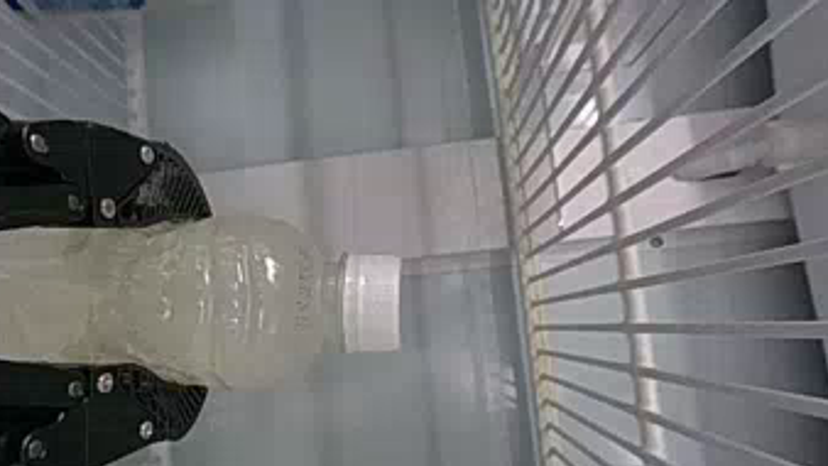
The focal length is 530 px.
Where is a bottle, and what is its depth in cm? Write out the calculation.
Position in the image: (211, 300)
Opposite edges: (184, 226), (184, 381)
Apparent size = 381 − 226 = 155 px
Real size ≈ 4.3 cm
Distance from the camera = focal length × real size ÷ apparent size = 530 × 4.3 ÷ 155 = 14.7 cm
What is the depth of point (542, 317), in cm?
37.0
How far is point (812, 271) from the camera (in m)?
0.359
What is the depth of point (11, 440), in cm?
11.5
